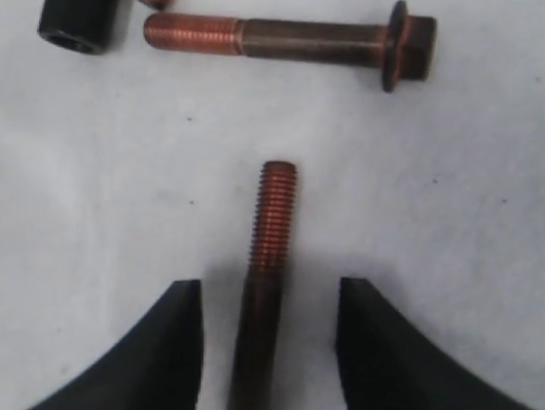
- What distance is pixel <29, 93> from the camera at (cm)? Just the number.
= 14.2
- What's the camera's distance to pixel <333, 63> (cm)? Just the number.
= 11.8
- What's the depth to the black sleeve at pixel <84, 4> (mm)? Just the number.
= 128
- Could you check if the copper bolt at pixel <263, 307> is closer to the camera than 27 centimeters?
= yes
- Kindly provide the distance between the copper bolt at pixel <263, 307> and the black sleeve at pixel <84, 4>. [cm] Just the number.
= 8.8
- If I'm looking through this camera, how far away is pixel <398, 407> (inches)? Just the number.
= 3.1
